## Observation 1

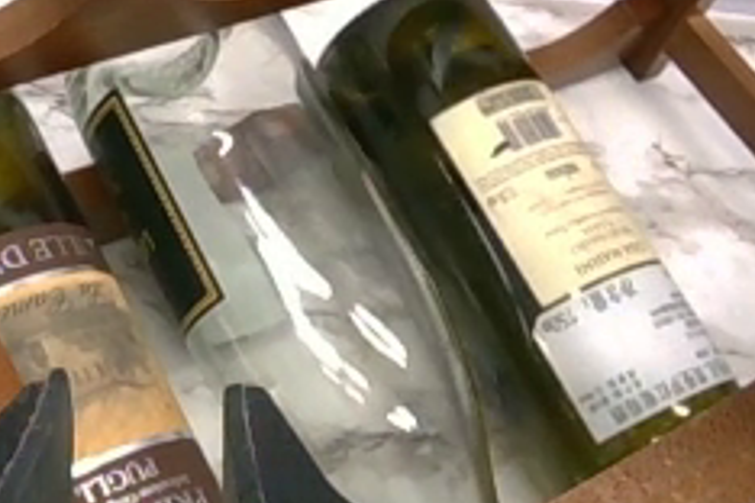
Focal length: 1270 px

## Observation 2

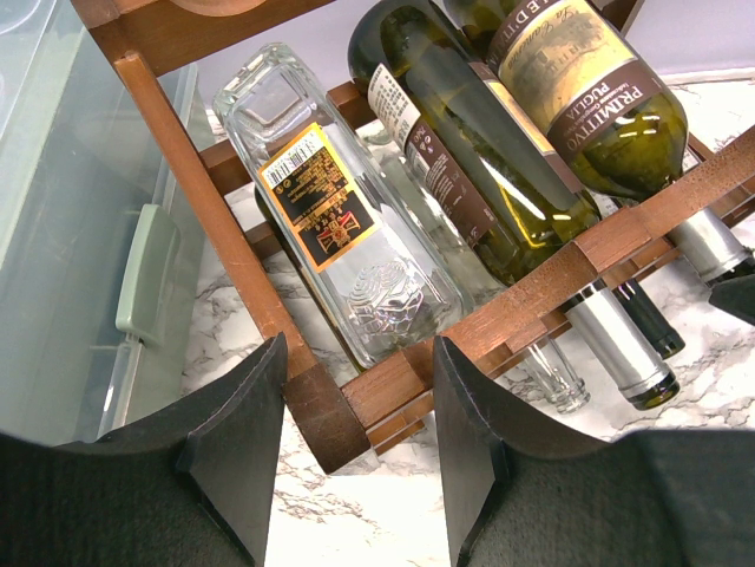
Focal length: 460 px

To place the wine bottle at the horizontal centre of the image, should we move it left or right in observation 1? Right
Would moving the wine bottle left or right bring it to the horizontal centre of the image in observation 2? Left
